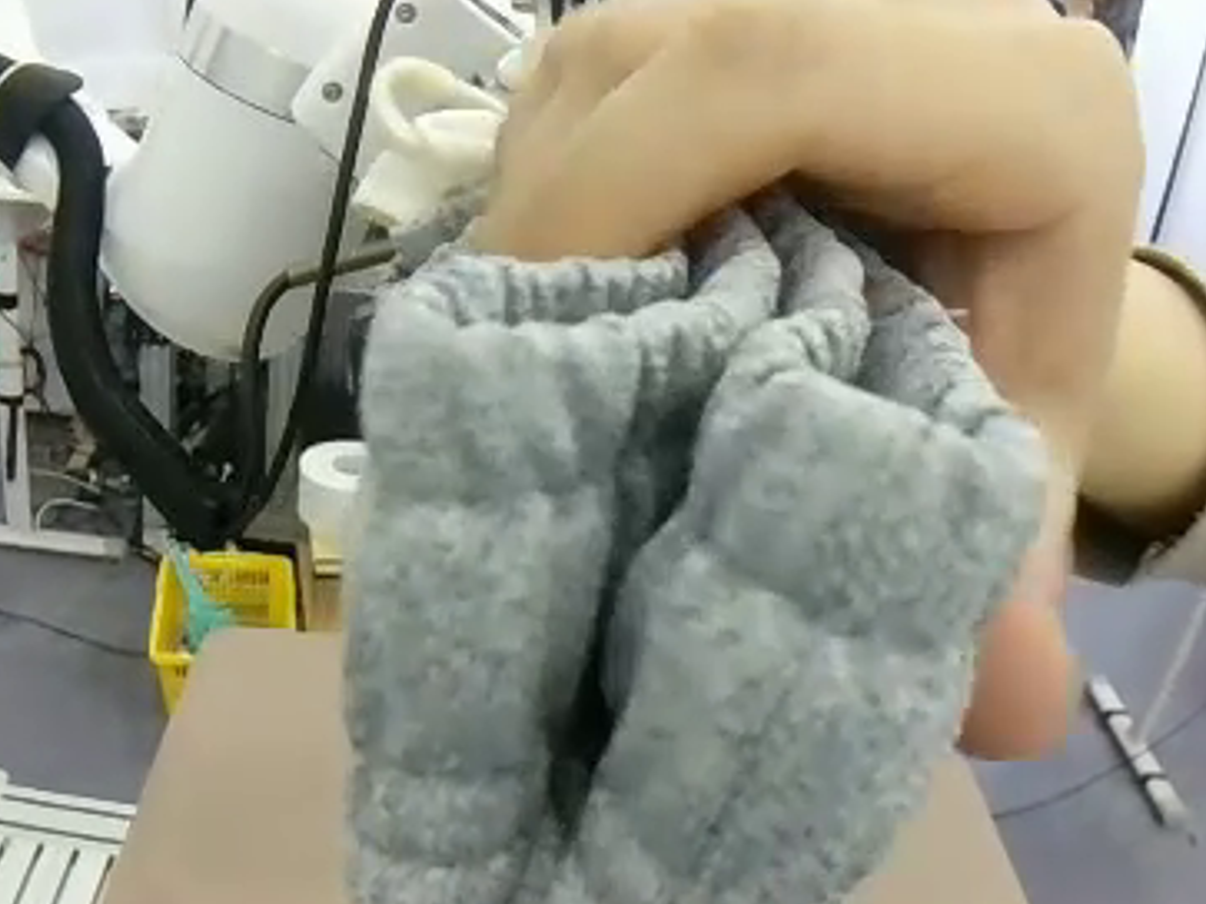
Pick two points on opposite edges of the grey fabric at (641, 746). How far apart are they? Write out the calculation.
Physical size: about 3.9 cm
Opposite edges: (357, 746), (948, 746)
Apparent size = 948 - 357 = 591 px
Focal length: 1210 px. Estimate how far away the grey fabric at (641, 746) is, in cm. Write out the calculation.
Depth = focal length * physical size / apparent size = 1210 * 3.9 / 591 = 8.0 cm
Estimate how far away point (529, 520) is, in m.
0.076
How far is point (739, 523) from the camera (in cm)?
7.2
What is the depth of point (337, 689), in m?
0.865
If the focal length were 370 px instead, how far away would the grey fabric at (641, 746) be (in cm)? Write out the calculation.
Depth = focal length * physical size / apparent size = 370 * 3.9 / 591 = 2.4 cm
